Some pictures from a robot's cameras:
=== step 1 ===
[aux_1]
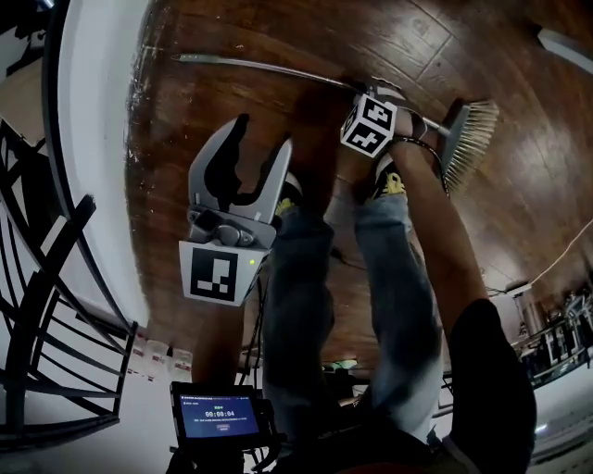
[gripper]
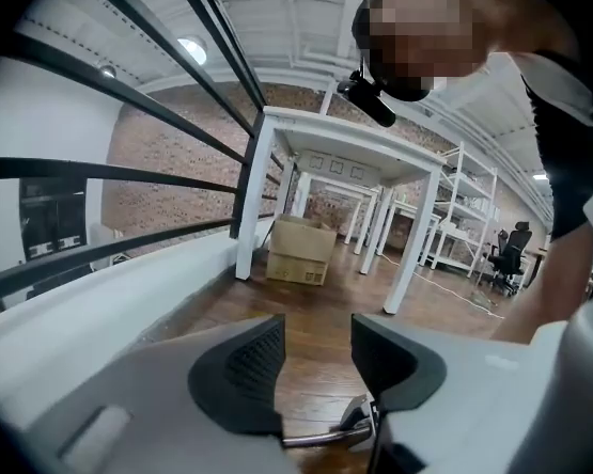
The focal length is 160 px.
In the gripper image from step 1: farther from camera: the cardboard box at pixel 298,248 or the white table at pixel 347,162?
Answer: the white table
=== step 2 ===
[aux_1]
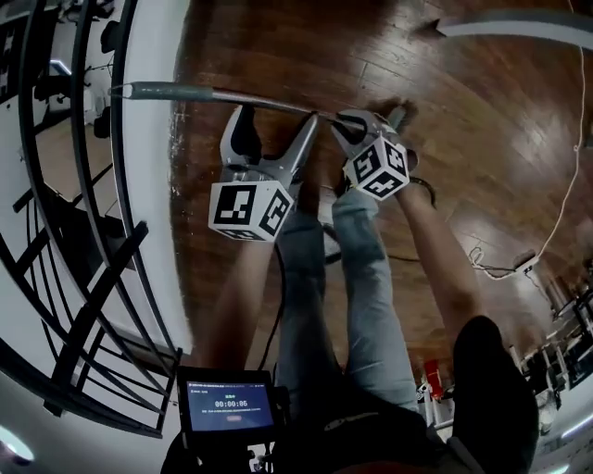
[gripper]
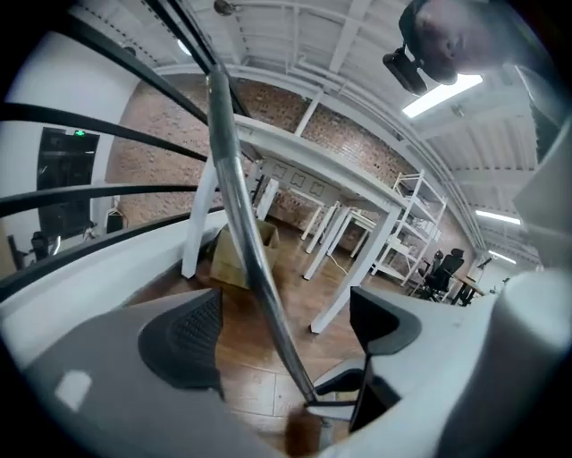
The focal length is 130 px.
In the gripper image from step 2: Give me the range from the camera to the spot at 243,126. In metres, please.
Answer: approximately 0.403 metres
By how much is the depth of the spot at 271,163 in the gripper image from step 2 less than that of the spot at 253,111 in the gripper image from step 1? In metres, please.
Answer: 1.485 metres
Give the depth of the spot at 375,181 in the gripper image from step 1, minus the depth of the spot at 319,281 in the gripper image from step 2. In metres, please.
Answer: -0.246 metres
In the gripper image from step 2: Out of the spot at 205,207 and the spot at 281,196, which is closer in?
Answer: the spot at 205,207
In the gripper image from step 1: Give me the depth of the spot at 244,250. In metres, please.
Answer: approximately 0.683 metres
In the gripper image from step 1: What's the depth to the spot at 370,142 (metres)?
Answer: approximately 0.532 metres
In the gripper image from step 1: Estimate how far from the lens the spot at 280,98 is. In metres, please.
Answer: approximately 2.144 metres
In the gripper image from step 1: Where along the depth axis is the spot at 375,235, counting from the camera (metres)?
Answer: approximately 1.037 metres
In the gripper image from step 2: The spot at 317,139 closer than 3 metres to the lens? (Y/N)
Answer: Y
